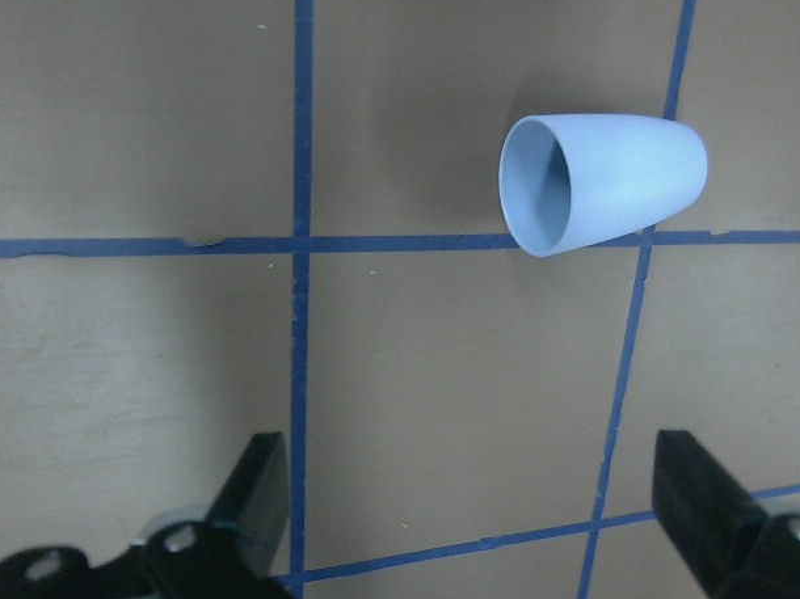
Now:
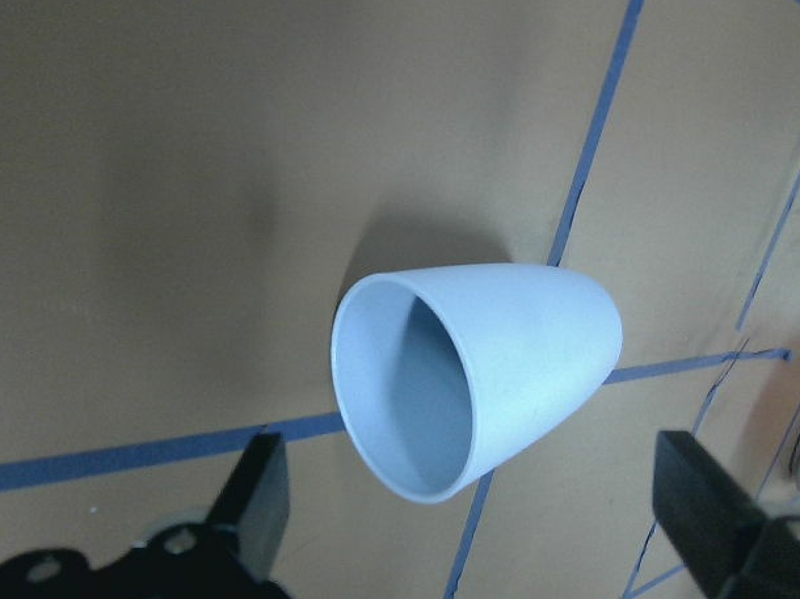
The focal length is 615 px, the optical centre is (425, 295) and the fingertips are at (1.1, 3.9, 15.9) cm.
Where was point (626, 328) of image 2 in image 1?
[753, 185]
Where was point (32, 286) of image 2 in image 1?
[340, 137]
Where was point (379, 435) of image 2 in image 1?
[528, 226]
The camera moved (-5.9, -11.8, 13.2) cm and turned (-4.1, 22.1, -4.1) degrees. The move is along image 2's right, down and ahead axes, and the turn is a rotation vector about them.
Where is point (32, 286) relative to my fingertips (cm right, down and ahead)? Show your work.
In image 1: (340, 137)
Lens distortion: small
With the camera's turn undone = (340, 137) rotated by (4.1, -22.1, 4.1) degrees = (81, 46)
Parallax in y = 46 - 286 = -240 px
Pixels from centre = 46 - 295 = -249 px
Depth = (focal length · move down - pixels from centre · move ahead) / parallax = (615 · (-11.8) - (-249) · 13.2) / (-240) = (-7257 - (-3286.8)) / (-240) = -3970.2 / (-240) = 16.5 cm
Right of the camera = (x - centre x) · depth / focal length = (32 - 425) · 16.5 / 615 = -10.5 cm
Down from the camera = (y - centre y) · depth / focal length = (286 - 295) · 16.5 / 615 = -0.2 cm
Offset = (right, down, depth) - fingertips = (-10.5, -0.2, 16.5) - (1.1, 3.9, 15.9) = (-11.6, -4.1, 0.6) cm
If I closed now, would that point be between the fingertips? no
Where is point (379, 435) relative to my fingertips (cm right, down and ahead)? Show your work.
In image 1: (528, 226)
Lens distortion: small
With the camera's turn undone = (528, 226) rotated by (4.1, -22.1, 4.1) degrees = (294, 179)
Parallax in y = 179 - 435 = -256 px
Pixels from centre = 179 - 295 = -116 px
Depth = (focal length · move down - pixels from centre · move ahead) / parallax = (615 · (-11.8) - (-116) · 13.2) / (-256) = (-7257 - (-1531.2)) / (-256) = -5725.8 / (-256) = 22.4 cm
Right of the camera = (x - centre x) · depth / focal length = (379 - 425) · 22.4 / 615 = -1.7 cm
Down from the camera = (y - centre y) · depth / focal length = (435 - 295) · 22.4 / 615 = 5.1 cm
Offset = (right, down, depth) - fingertips = (-1.7, 5.1, 22.4) - (1.1, 3.9, 15.9) = (-2.8, 1.2, 6.5) cm
If I closed now, would that point be between the fingertips? no
